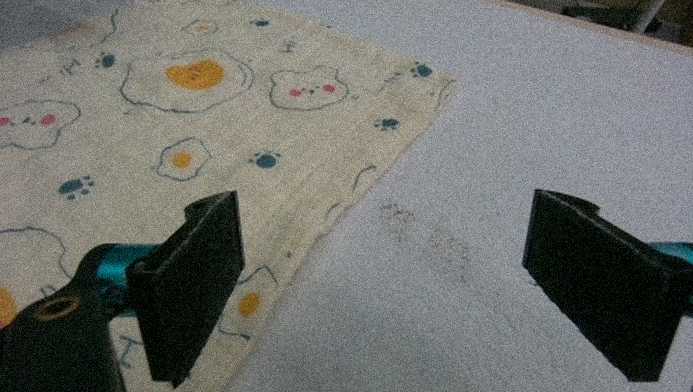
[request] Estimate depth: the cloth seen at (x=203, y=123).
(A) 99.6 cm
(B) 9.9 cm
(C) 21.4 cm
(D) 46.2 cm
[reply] (C) 21.4 cm
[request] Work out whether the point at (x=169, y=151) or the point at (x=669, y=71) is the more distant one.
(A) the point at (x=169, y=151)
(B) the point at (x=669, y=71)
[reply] (B) the point at (x=669, y=71)
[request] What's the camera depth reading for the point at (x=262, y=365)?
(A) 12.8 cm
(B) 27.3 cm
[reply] (A) 12.8 cm
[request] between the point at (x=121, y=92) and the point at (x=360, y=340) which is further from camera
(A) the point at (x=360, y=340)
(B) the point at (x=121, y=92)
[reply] (B) the point at (x=121, y=92)
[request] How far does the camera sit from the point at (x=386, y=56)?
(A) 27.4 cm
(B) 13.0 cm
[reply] (A) 27.4 cm
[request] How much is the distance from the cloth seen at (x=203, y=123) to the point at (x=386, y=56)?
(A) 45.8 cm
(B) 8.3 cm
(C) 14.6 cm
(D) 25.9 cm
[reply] (C) 14.6 cm
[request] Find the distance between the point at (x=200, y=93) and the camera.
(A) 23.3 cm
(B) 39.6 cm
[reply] (A) 23.3 cm
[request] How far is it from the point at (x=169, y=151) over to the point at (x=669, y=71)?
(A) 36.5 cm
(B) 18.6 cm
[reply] (A) 36.5 cm
